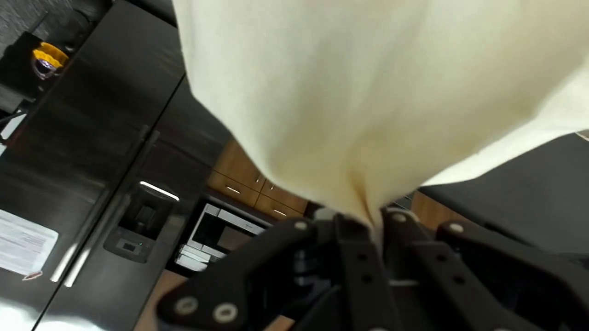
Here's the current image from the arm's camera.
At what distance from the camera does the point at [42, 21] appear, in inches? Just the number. 106.5
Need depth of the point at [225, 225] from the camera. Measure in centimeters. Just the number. 232.6
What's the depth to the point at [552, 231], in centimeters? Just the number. 267.3
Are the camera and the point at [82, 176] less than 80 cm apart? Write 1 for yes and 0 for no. 0
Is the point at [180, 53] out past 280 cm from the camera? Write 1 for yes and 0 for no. 0
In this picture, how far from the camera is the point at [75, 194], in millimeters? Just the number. 1678
